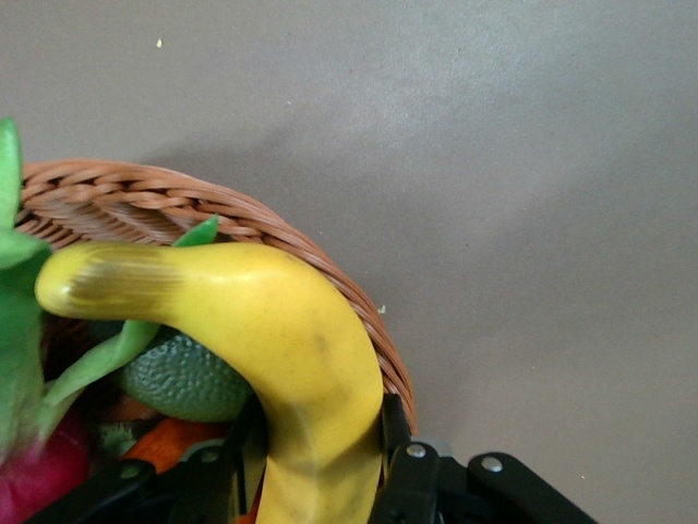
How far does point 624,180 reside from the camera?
0.221 meters

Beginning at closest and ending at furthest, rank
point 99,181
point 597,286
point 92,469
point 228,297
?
1. point 228,297
2. point 99,181
3. point 92,469
4. point 597,286

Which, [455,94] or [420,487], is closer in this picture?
[420,487]

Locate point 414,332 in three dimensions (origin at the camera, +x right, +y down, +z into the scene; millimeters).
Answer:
(34, 37, 226)

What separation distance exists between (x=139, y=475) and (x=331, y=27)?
0.654ft

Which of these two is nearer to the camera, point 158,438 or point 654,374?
point 158,438

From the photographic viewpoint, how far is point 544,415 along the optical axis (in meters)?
0.236

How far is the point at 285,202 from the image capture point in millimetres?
213

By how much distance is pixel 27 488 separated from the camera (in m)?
0.127

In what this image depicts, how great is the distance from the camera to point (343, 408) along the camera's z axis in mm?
123

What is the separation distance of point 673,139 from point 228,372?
246mm

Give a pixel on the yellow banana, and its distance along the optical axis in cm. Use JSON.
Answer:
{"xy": [273, 328], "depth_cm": 10.2}

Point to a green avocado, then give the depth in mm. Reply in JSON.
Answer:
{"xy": [180, 377], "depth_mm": 136}

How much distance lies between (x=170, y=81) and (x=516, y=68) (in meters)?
0.171

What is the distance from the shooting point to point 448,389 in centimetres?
23.1

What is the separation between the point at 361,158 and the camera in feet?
0.697

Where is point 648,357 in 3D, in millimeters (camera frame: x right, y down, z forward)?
(166, 53, 234)

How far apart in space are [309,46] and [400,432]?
178 mm

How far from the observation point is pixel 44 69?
0.200m
